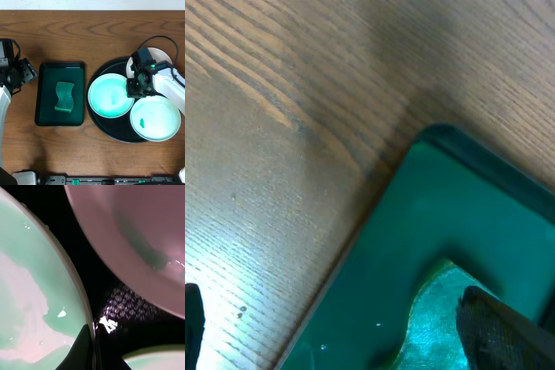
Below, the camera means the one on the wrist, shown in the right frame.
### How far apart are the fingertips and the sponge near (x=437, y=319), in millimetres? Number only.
182

